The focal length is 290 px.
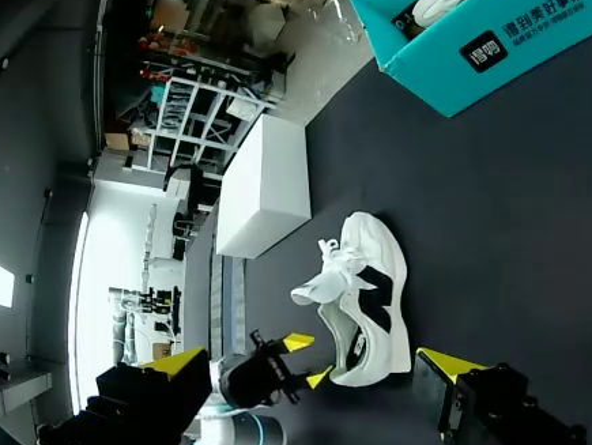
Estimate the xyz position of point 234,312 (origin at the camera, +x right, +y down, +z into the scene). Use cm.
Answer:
(-25.9, 37.0, 113.2)

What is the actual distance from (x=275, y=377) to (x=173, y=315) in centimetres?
364.0

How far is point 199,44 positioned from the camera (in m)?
2.888

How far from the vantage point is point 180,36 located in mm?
2761

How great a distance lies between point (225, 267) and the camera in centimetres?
139.4

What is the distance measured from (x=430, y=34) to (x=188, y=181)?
12.133 feet

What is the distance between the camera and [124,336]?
4.592 ft

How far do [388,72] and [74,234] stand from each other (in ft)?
16.935

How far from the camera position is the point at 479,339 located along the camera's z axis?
11.42 inches

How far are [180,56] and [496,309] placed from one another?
351.6 centimetres

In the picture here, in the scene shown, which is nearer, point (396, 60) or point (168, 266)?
point (396, 60)

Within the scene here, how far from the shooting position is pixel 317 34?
287.1 centimetres

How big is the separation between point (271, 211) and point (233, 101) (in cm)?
320.1

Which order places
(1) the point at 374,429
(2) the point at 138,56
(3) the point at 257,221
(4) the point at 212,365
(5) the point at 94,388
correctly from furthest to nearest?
(5) the point at 94,388 → (2) the point at 138,56 → (3) the point at 257,221 → (4) the point at 212,365 → (1) the point at 374,429

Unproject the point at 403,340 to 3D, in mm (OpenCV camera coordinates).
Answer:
(160, 175, 379)

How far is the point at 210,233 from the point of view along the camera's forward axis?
70.81 inches

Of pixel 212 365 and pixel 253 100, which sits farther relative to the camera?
pixel 253 100

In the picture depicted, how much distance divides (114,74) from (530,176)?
4032 mm

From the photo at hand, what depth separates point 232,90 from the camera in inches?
126.42

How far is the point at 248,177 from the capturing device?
29.74 inches

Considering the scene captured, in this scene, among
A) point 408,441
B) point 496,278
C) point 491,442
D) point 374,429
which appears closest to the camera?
point 491,442

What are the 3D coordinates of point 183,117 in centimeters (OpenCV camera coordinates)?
(-157.5, -148.0, 358.8)

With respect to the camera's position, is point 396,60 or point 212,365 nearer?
point 396,60
